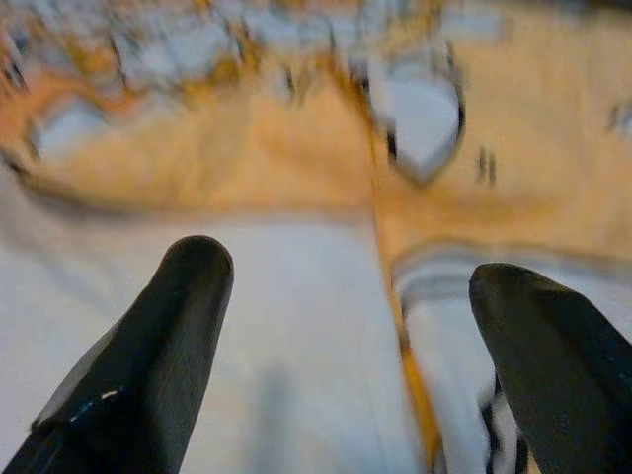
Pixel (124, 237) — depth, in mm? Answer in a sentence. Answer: Pixel (124, 237) has a depth from the camera of 274 mm.
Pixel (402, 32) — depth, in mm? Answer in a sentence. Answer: Pixel (402, 32) has a depth from the camera of 551 mm.
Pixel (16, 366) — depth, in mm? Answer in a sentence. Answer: Pixel (16, 366) has a depth from the camera of 208 mm.
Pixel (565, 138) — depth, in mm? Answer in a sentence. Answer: Pixel (565, 138) has a depth from the camera of 318 mm.
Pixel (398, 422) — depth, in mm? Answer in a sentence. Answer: Pixel (398, 422) has a depth from the camera of 200 mm.
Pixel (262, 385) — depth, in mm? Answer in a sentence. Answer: Pixel (262, 385) has a depth from the camera of 207 mm.
